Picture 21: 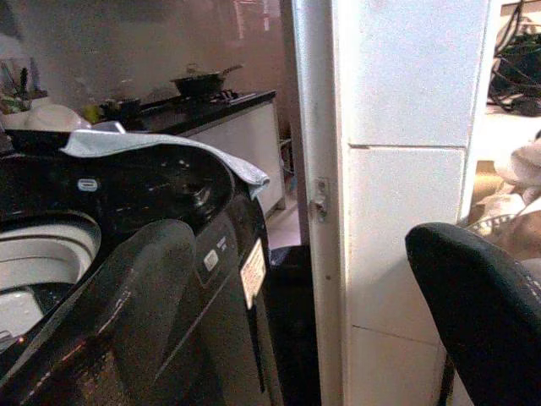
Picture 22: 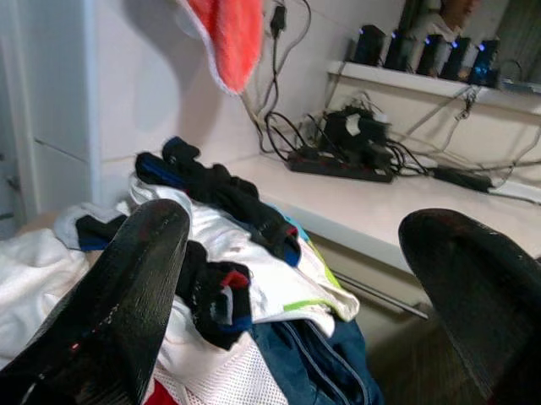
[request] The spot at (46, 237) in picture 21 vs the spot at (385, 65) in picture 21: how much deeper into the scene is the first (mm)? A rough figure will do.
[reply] 146 mm.
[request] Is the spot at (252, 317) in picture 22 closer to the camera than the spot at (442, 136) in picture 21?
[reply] Yes.
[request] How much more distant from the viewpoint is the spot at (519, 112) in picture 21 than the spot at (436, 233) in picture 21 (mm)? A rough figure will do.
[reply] 551 mm.
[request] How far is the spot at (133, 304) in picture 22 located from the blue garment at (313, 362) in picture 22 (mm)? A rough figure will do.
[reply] 271 mm.
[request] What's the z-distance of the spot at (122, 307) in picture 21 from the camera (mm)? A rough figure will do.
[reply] 62 mm.
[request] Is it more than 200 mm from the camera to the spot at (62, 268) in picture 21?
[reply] Yes.
